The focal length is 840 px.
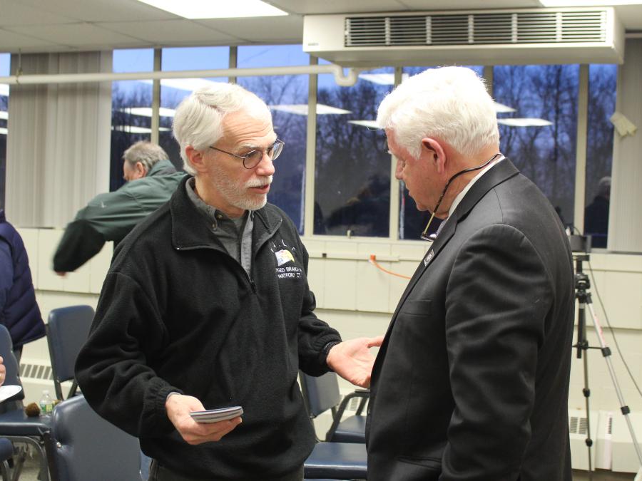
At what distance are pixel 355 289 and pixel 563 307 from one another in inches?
161

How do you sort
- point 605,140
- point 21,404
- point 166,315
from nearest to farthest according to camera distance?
point 166,315 → point 21,404 → point 605,140

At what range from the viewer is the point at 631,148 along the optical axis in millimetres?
5137

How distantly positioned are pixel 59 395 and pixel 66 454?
6.84 feet

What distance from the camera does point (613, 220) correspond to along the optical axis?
519 centimetres

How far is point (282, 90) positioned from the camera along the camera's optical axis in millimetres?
5975

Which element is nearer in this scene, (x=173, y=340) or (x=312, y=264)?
(x=173, y=340)

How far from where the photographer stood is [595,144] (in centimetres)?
527

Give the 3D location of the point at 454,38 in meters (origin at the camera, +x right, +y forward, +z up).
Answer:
(0.74, 4.62, 1.11)

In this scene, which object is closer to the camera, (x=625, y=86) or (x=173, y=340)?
(x=173, y=340)

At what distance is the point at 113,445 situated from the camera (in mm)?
2547

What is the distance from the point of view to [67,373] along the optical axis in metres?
4.28

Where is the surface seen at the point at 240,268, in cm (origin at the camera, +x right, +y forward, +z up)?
(-17, 184, -6)

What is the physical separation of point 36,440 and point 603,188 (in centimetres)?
359

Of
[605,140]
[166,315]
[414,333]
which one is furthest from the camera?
[605,140]

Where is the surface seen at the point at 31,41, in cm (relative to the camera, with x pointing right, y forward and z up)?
(-208, 609, 143)

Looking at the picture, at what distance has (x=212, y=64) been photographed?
6188 mm

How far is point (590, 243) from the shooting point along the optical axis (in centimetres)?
459

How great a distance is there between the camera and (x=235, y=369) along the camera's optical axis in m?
1.81

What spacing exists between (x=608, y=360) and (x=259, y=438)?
3091 mm

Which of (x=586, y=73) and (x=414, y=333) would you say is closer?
(x=414, y=333)

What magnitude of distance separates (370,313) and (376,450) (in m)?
4.05

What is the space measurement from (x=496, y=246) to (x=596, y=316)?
3934mm
